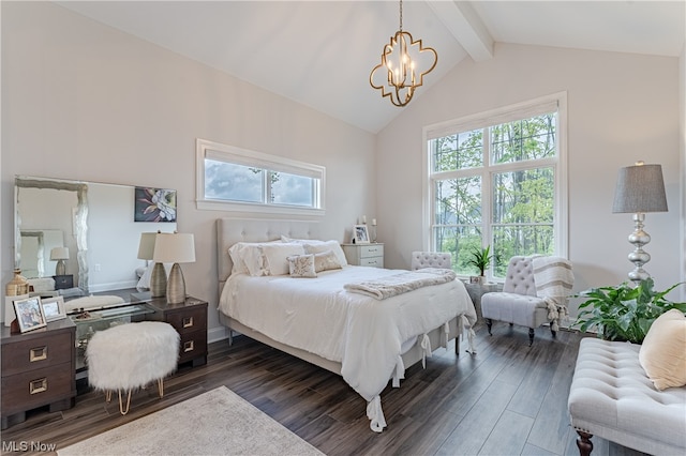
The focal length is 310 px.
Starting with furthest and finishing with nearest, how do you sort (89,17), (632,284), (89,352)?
(632,284)
(89,17)
(89,352)

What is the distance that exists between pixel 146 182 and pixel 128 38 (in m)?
1.37

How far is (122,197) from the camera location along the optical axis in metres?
2.87

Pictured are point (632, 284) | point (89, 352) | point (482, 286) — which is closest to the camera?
point (89, 352)

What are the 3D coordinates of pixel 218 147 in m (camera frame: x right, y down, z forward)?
(-1.46, -0.95, 3.58)

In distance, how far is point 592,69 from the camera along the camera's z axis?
12.3 feet

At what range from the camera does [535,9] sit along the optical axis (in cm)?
339

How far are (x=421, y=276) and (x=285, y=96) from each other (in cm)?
311

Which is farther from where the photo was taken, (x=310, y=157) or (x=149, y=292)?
(x=310, y=157)

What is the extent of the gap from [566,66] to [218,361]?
17.6 ft

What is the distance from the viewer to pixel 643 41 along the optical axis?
3.19 meters

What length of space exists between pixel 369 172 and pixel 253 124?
8.19ft

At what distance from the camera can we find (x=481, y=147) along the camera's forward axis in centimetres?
482

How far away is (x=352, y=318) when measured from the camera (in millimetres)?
2156

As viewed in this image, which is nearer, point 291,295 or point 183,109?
point 291,295

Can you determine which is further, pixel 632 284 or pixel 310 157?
pixel 310 157

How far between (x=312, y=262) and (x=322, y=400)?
4.62 ft

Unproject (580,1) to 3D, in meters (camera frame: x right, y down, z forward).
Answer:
(2.31, -2.21, 2.99)

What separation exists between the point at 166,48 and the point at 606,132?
5.05m

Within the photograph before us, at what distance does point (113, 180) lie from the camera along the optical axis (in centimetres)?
285

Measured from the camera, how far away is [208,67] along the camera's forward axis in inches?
138

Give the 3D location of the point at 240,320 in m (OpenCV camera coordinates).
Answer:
(-1.04, 0.94, 3.12)

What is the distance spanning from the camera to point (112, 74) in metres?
2.84
